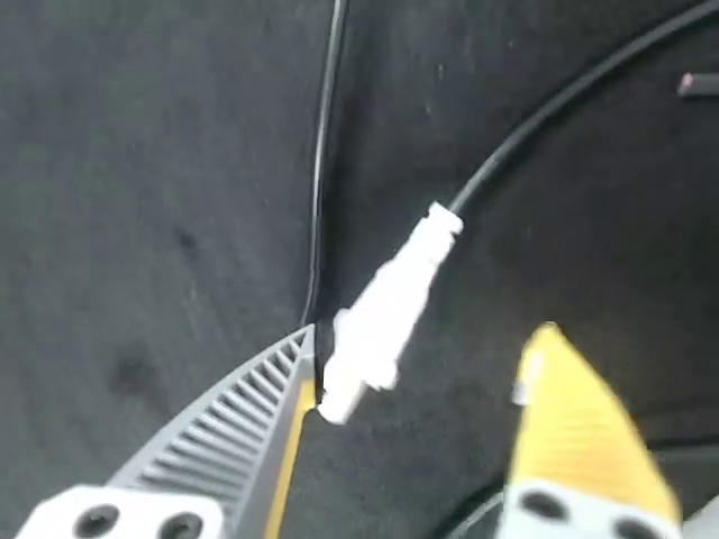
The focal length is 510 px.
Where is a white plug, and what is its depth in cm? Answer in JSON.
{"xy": [373, 330], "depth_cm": 11.2}
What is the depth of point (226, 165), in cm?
11.9
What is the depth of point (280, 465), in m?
0.096
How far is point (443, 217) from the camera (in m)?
0.115
